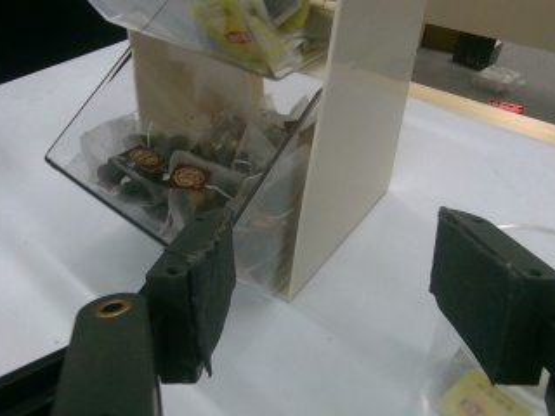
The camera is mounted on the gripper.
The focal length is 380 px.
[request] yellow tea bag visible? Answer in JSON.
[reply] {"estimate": true}
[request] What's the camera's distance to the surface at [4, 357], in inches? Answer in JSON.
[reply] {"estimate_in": 8.3}
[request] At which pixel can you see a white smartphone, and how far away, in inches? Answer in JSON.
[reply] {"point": null, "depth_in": null}
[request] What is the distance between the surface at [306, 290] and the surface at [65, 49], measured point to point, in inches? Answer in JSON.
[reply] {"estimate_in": 33.5}
